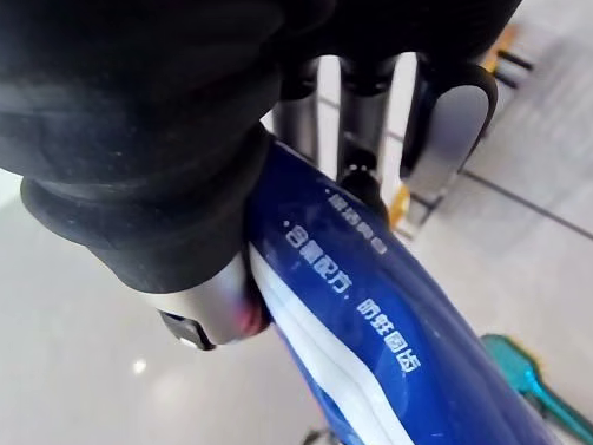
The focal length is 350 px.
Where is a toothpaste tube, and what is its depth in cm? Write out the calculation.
Position in the image: (469, 423)
Endpoints: (317, 398), (446, 297)
Apparent size = √((446 − 317)² + (398 − 297)²) = 164 px
Actual size ≈ 4.7 cm
Distance = focal length × actual size ÷ apparent size = 350 × 4.7 ÷ 164 = 10.0 cm
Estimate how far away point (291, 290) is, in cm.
9.1
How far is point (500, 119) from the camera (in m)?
0.412
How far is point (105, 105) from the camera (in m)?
0.047
